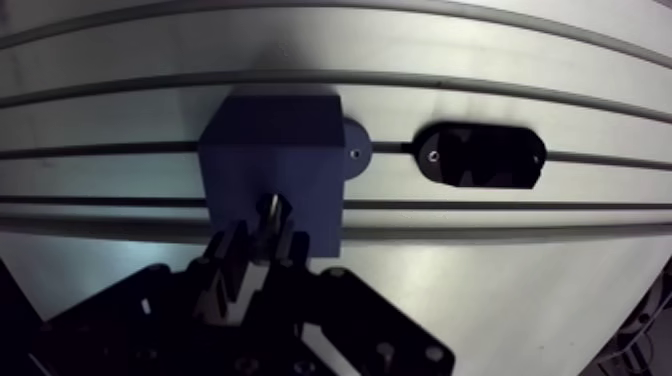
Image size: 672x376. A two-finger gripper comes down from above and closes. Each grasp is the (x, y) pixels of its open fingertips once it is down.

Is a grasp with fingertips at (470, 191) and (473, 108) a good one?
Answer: Yes

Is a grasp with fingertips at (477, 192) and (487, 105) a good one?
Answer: Yes

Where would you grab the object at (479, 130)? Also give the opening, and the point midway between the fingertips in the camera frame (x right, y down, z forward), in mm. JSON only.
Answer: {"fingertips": [[483, 191], [486, 106]], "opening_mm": 71, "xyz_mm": [109, -33, 255]}

